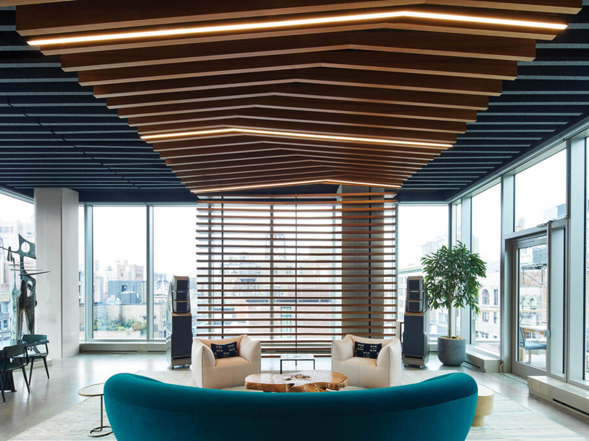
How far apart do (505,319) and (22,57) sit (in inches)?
306

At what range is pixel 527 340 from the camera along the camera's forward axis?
7.82 metres

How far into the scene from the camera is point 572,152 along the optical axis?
20.7 ft

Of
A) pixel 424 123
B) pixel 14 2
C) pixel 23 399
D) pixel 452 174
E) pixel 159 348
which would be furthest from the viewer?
pixel 159 348

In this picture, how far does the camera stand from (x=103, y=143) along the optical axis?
22.1 ft

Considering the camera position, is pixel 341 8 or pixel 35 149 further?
pixel 35 149

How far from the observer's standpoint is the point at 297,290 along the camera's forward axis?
9.07 metres

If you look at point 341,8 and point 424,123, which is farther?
point 424,123

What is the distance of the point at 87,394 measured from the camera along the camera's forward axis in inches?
191

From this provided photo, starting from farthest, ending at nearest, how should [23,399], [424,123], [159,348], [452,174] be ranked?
[159,348], [452,174], [23,399], [424,123]

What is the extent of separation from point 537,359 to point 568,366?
1278 mm

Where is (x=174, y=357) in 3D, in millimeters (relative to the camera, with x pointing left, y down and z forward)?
(2076, 2380, 8577)

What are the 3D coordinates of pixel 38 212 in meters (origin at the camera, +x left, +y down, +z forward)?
(5.14, -0.16, 9.92)

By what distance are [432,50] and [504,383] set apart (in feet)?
19.2

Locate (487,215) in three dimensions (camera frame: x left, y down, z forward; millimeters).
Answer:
(-3666, -98, 9347)

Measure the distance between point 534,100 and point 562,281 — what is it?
9.34 ft

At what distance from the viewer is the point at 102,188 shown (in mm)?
10146

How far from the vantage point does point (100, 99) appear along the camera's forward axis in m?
5.10

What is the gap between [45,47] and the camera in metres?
3.40

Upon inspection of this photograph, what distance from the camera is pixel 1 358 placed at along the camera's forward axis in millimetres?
6924

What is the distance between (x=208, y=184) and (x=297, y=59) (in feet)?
15.9

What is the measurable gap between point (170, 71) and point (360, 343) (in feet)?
16.1

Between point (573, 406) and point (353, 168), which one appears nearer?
point (573, 406)
